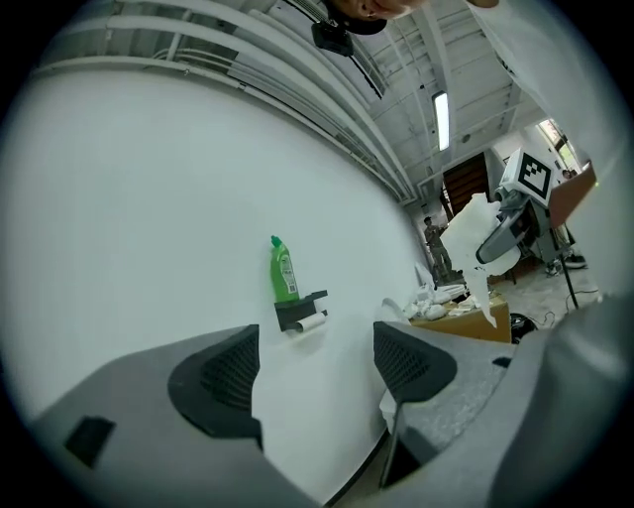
camera depth of the spot at (311, 127) (mm) = 1153
depth of the spot at (186, 223) (mm) = 344
true distance the spot at (281, 236) to the spot at (335, 316) (mm) = 416
the spot at (411, 232) z distance from camera (mm) = 3322
the spot at (411, 232) ↔ the spot at (311, 127) distance (mm) = 3263
depth at the spot at (416, 285) (mm) = 1966
